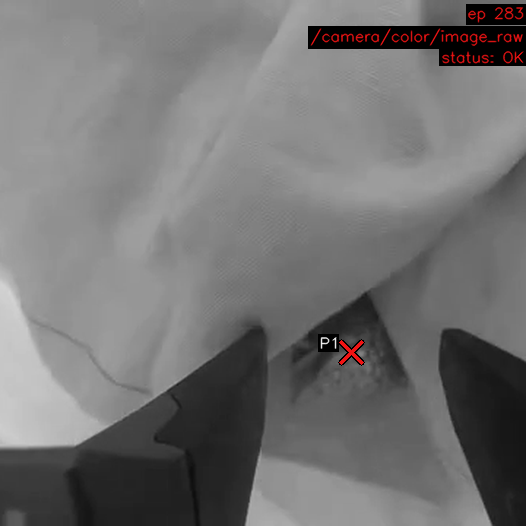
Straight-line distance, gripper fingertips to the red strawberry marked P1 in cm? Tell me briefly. Something like 1.6 centimeters.
